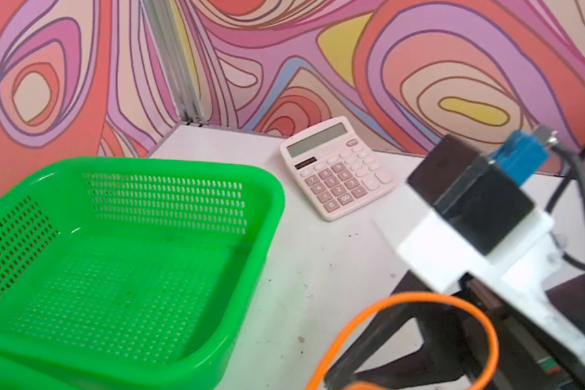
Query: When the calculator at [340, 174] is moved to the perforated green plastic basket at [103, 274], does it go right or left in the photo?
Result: left
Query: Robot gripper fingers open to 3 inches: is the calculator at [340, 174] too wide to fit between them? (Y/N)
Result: Y
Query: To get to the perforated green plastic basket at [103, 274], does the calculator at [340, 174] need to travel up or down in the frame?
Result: down
